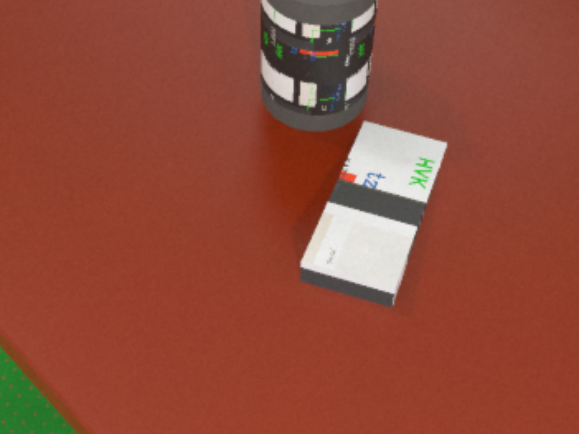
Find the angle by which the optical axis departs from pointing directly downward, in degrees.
37
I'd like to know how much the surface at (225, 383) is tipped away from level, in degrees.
0
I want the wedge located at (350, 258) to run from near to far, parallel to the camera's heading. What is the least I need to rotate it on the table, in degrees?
17
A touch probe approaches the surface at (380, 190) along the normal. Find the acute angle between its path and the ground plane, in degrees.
81
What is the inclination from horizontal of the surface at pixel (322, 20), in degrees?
90
